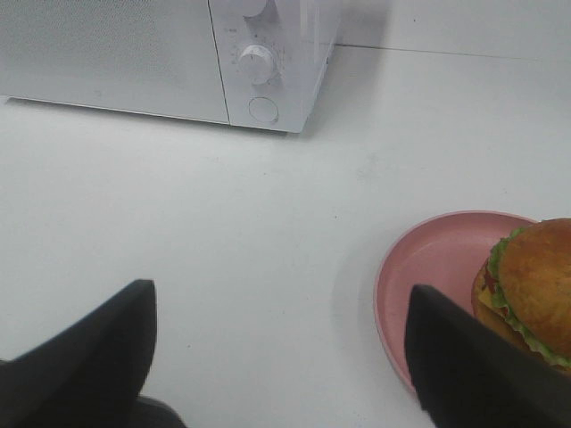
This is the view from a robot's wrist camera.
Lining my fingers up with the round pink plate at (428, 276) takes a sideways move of thirteen centimetres right.
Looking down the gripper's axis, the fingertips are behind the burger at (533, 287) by fourteen centimetres.
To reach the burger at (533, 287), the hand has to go right.
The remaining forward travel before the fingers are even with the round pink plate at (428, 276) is twenty-four centimetres.
